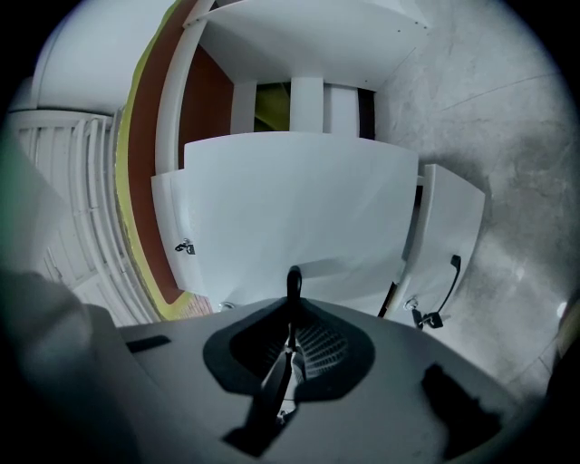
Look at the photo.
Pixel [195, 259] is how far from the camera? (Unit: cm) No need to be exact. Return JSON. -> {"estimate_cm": 28}
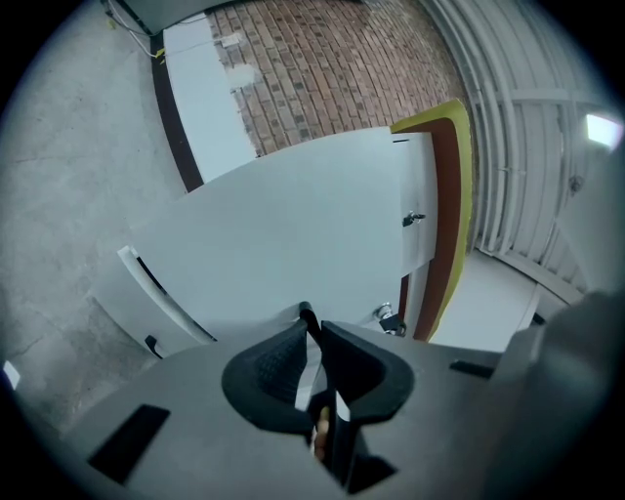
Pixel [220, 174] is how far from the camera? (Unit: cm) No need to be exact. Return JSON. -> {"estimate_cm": 57}
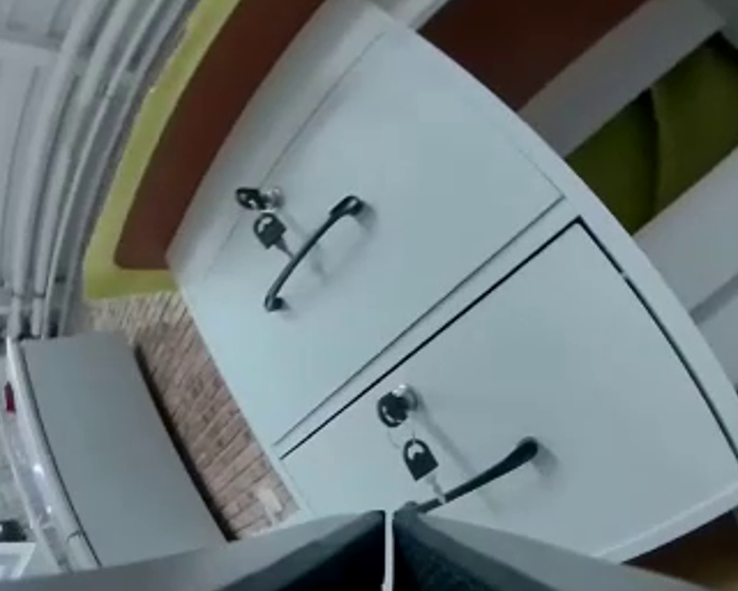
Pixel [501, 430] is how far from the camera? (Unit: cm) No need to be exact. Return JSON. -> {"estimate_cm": 19}
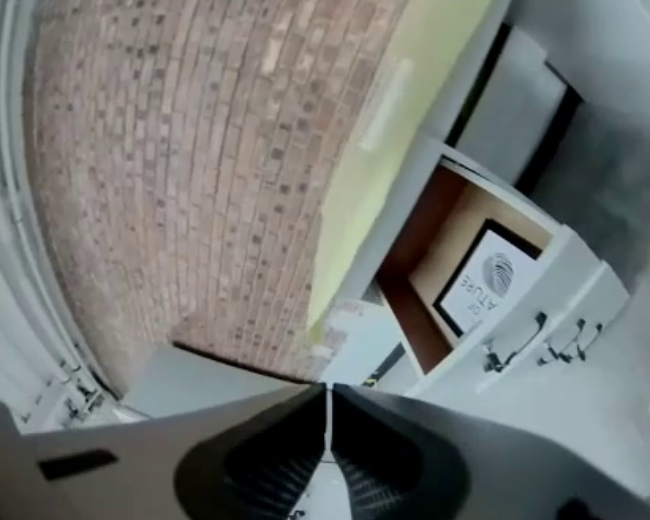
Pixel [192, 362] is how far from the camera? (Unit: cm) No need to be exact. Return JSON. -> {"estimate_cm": 141}
